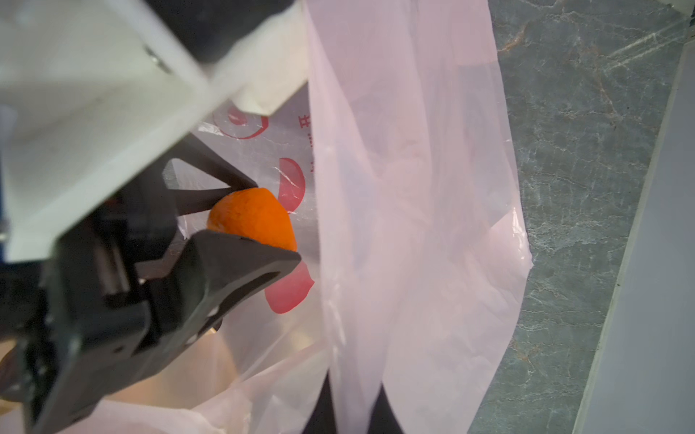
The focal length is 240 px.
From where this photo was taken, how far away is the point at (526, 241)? Roughly 11.7 inches from the viewpoint.
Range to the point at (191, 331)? The depth is 3.2 inches.
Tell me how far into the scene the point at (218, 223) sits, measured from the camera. Looks like 4.6 inches.
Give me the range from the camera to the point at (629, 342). Around 12.7 inches.
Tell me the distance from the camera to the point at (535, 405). Somewhere near 12.2 inches.
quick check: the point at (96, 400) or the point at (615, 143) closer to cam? The point at (96, 400), by the look of it.
